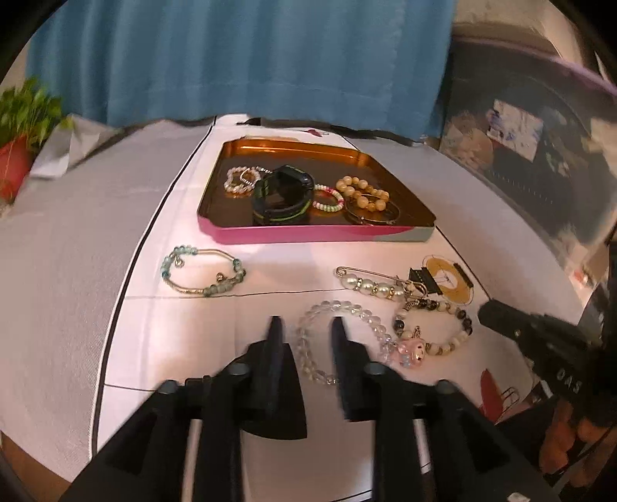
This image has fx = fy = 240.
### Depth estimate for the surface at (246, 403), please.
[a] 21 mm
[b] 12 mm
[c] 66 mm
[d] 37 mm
c

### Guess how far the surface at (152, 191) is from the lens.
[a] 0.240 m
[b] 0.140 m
a

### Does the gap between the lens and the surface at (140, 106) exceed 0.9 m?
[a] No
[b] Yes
a

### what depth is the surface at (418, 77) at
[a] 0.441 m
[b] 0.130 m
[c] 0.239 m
a

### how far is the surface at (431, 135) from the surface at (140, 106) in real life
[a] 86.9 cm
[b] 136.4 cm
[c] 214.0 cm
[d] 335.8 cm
a

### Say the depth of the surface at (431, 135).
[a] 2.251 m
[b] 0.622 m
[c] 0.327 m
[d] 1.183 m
b

